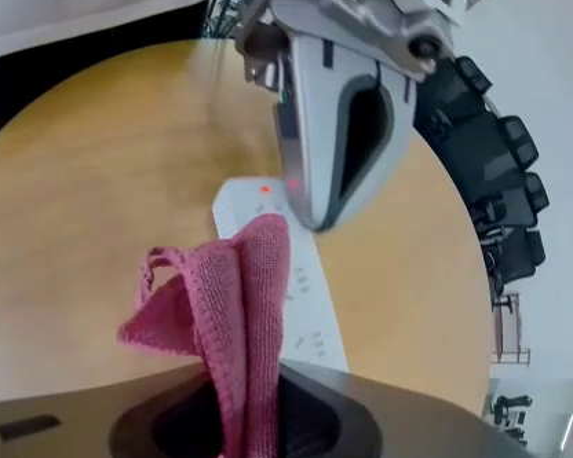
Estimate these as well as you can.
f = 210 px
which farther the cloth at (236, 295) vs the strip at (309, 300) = the strip
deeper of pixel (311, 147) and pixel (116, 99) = pixel (116, 99)
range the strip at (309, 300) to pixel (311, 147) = 89 mm
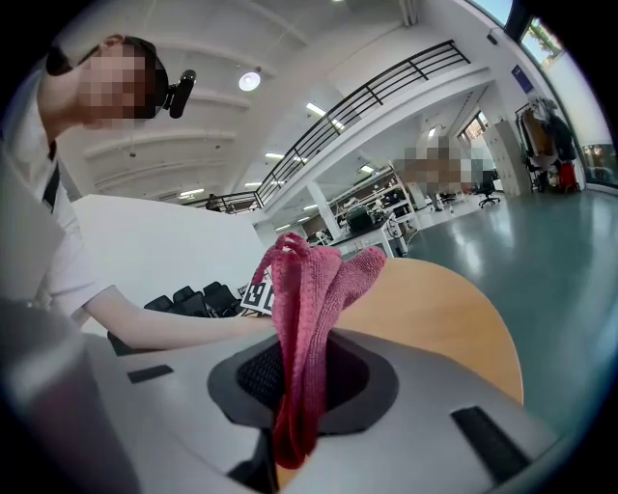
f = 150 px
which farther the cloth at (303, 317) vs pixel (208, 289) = pixel (208, 289)
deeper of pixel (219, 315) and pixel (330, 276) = pixel (219, 315)
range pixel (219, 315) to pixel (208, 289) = 486 mm
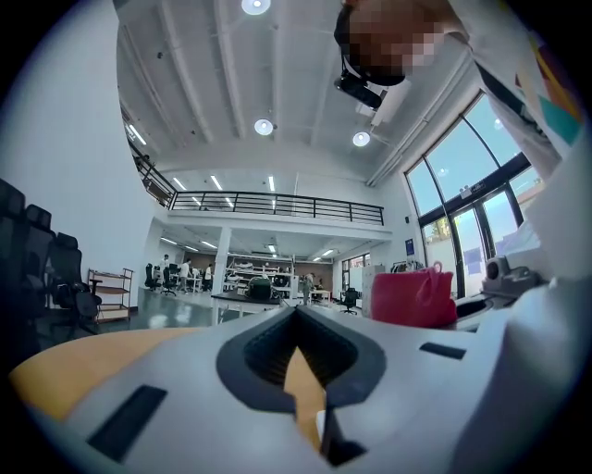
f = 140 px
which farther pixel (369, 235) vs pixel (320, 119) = pixel (369, 235)
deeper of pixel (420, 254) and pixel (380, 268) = pixel (380, 268)
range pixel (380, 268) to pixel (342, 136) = 4518 mm
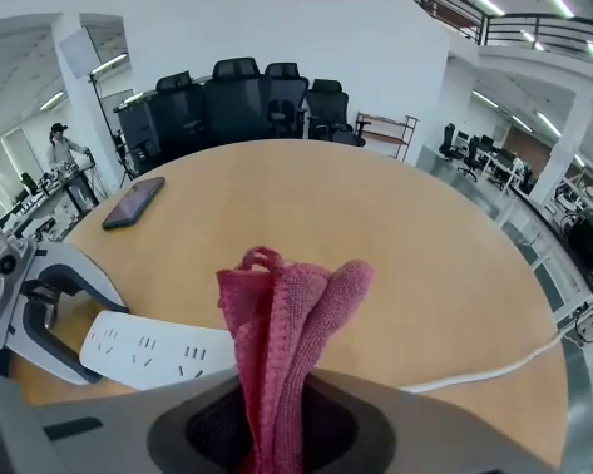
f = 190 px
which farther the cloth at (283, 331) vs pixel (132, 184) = pixel (132, 184)
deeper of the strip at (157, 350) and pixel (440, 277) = pixel (440, 277)
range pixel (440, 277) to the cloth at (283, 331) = 233 mm
